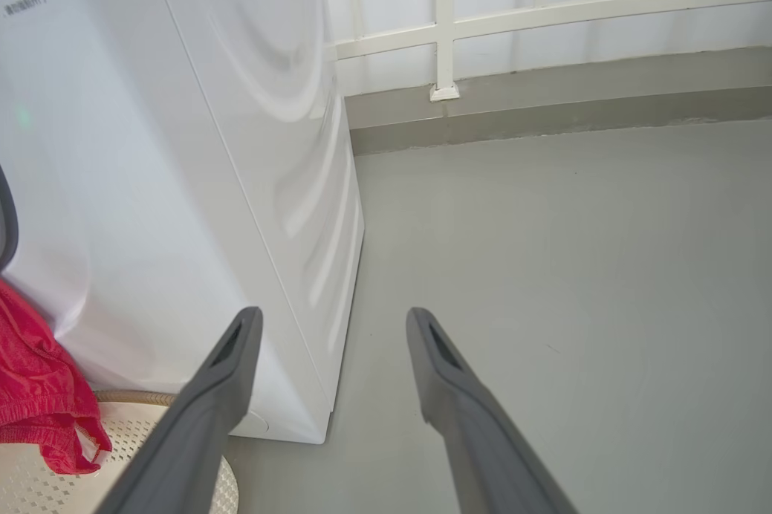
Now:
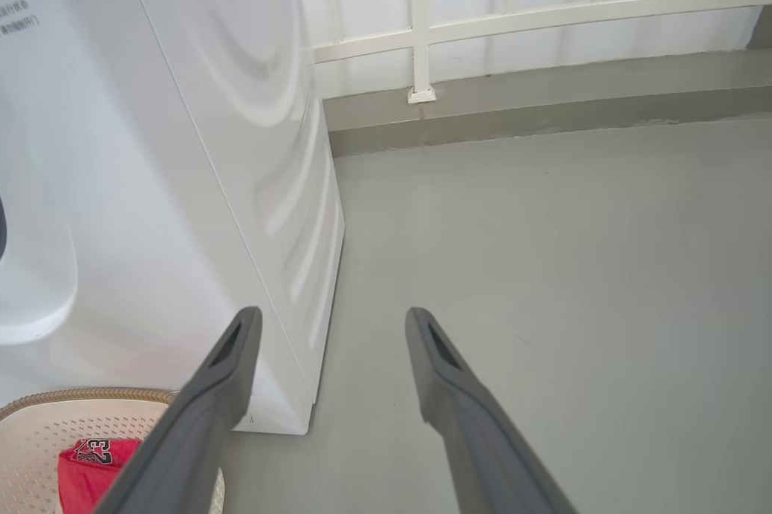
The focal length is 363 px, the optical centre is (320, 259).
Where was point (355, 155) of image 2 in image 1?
[376, 154]
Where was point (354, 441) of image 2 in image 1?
[374, 452]
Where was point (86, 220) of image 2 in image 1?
[98, 217]
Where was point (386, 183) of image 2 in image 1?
[407, 183]
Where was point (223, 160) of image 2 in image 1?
[242, 155]
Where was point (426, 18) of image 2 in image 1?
[451, 13]
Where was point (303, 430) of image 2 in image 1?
[320, 439]
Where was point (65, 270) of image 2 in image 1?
[78, 270]
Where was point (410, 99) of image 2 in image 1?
[433, 96]
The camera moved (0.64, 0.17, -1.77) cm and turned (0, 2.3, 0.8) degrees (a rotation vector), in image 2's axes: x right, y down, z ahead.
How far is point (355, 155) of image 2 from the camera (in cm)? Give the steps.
Match in image 1: (376, 154)
Lens distortion: small
Corrected for the turn = (376, 154) rotated by (0, -2.3, -0.8) degrees = (360, 154)
Disparity in x = 360 - 355 = 5 px, too small to triangulate
Depth: about 95.1 cm
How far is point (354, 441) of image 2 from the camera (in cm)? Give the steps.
Match in image 1: (374, 452)
Lens distortion: small
Corrected for the turn = (374, 452) rotated by (0, -2.3, -0.8) degrees = (362, 450)
Disparity in y = 450 - 441 = 9 px, too small to triangulate
Depth: about 43.1 cm
